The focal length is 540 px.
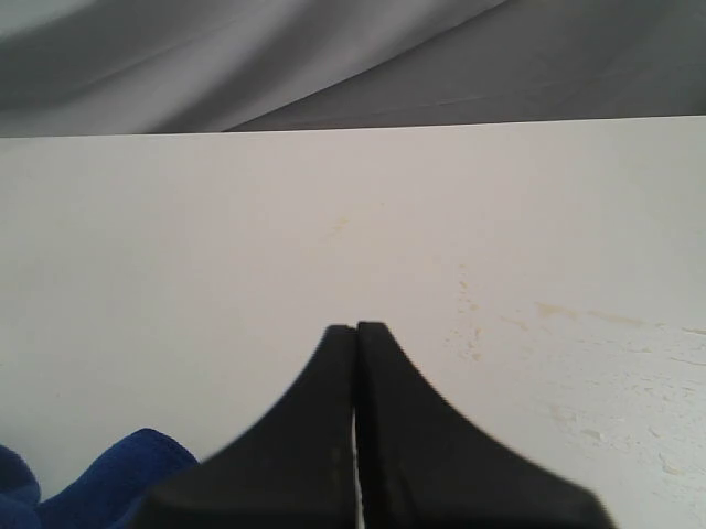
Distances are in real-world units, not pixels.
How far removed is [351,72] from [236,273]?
30.95 inches

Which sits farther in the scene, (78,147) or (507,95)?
(507,95)

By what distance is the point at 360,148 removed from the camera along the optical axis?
2.087 ft

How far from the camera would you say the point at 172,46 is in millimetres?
1117

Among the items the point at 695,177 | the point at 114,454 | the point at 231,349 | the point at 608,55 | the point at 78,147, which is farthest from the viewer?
the point at 608,55

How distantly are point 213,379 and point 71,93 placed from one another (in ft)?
3.401

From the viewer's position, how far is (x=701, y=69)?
1.110 m

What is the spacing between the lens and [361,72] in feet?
3.707

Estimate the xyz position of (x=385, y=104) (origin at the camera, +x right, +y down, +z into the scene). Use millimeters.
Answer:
(74, -294, 1172)

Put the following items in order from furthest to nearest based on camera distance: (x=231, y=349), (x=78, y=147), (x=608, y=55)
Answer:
(x=608, y=55)
(x=78, y=147)
(x=231, y=349)

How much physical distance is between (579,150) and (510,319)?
11.75 inches

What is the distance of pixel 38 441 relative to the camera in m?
0.322

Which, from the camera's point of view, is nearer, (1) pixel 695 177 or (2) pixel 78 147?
(1) pixel 695 177

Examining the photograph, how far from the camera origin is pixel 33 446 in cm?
31.9

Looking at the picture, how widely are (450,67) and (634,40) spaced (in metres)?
0.361

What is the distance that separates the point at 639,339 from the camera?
1.169 ft

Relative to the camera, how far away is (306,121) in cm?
119.8

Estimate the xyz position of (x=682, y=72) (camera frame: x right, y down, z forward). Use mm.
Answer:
(674, -342, 1116)

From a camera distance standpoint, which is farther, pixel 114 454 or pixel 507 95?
pixel 507 95

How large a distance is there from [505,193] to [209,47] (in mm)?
801

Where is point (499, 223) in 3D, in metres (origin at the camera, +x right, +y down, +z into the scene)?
(0.131, -0.015, 0.482)

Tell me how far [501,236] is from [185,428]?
290 millimetres

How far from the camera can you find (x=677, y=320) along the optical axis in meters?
0.369
